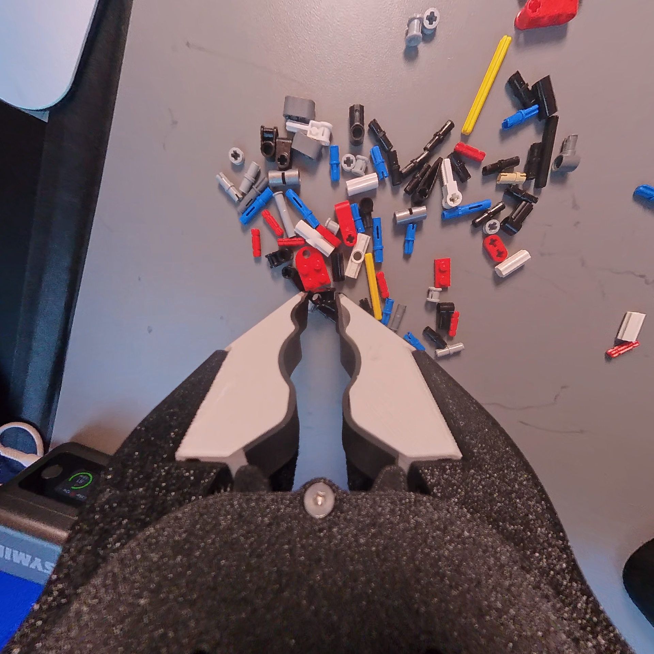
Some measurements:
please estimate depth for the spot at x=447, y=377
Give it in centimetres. 8.6 cm
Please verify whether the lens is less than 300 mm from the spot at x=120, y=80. yes
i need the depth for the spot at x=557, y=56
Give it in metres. 0.128 m
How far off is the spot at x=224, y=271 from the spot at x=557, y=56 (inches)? 7.8 in
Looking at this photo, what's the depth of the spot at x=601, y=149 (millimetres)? 138 mm
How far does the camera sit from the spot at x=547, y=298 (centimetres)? 15.9 cm
